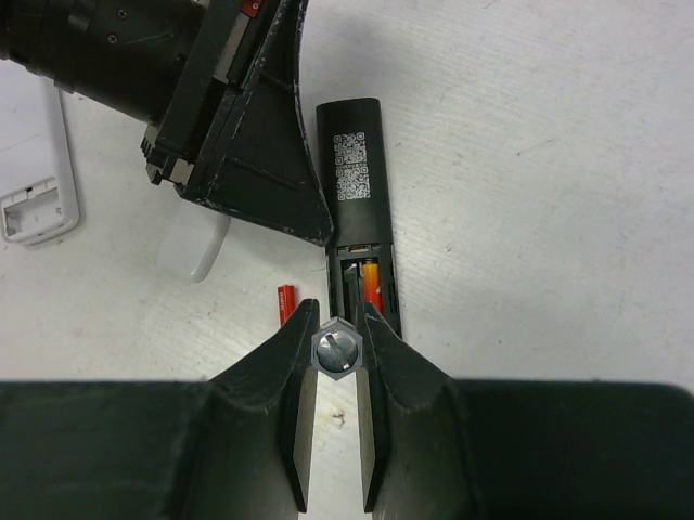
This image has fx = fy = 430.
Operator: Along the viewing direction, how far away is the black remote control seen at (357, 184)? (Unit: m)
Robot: Estimated at 0.247 m.
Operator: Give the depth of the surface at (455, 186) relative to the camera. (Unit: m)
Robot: Depth: 0.250 m.
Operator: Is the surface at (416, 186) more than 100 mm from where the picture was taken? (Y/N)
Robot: Y.
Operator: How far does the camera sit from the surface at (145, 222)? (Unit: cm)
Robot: 28.7 cm or so.
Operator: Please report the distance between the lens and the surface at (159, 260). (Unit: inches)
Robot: The surface at (159, 260) sits about 11.0 in away.
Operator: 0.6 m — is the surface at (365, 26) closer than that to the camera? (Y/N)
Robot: Y.
